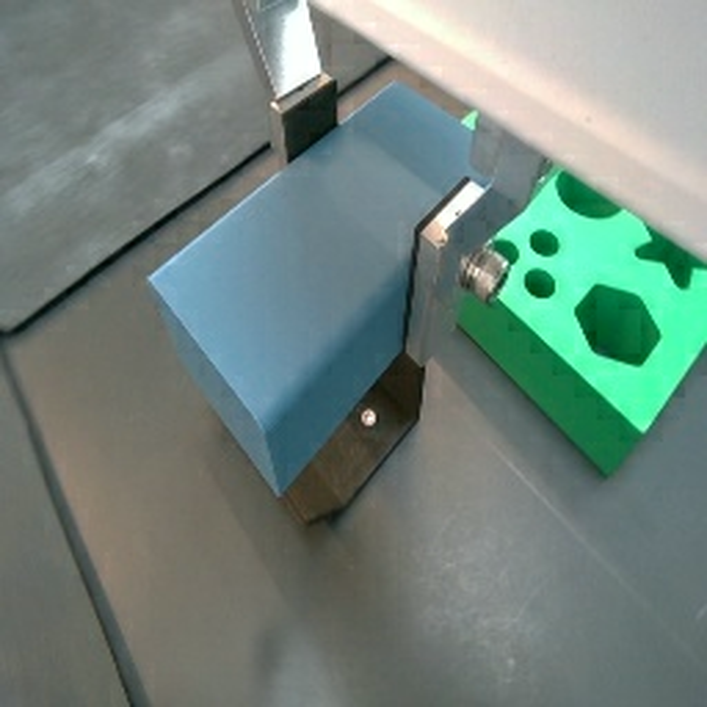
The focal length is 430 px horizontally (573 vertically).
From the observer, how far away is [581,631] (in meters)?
0.251

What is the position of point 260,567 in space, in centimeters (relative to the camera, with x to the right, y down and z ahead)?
(-5.5, 10.5, 28.0)

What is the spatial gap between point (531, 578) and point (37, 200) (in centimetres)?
46.2

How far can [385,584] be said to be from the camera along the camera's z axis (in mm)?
271

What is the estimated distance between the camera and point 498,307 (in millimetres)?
304

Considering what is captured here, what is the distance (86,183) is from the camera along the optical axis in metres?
0.401

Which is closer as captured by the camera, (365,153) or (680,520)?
(365,153)

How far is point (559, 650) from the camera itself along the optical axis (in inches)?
9.75

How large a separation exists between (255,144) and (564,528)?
39.6 cm

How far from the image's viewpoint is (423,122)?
0.502 ft

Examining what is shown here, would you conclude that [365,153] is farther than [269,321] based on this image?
Yes

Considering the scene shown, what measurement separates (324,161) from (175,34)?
0.384 meters

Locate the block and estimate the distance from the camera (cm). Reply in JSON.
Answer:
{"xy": [288, 305], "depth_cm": 11.7}

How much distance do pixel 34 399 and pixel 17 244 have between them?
111 millimetres

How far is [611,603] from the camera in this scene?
25.6 centimetres

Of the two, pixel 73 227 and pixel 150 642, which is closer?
pixel 150 642

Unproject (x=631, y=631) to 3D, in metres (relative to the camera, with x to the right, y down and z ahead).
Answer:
(0.167, 0.122, 0.249)

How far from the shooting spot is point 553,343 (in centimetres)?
28.0
